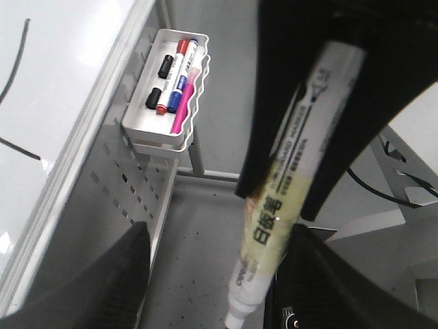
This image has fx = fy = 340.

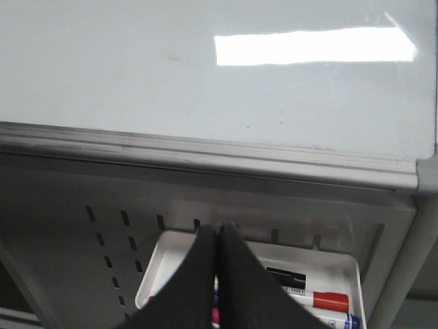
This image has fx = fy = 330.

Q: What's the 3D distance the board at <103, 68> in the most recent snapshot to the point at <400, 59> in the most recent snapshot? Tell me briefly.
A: Roughly 211 millimetres in a straight line.
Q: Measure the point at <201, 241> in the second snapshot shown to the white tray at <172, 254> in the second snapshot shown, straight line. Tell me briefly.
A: I get 265 millimetres.
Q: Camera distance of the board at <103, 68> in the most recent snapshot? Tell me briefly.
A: I'd say 256 millimetres.
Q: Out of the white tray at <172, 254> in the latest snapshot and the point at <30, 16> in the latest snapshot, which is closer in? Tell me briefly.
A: The point at <30, 16> in the latest snapshot.
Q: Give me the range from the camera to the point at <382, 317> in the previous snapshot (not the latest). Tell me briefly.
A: I'd estimate 66 millimetres.
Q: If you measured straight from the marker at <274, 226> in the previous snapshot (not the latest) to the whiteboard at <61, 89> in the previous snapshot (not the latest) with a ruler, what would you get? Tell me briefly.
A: It comes to 232 millimetres.
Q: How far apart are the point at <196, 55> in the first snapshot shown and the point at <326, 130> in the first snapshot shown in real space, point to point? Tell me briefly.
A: About 461 millimetres apart.
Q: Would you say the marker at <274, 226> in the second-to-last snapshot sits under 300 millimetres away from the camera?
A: Yes.
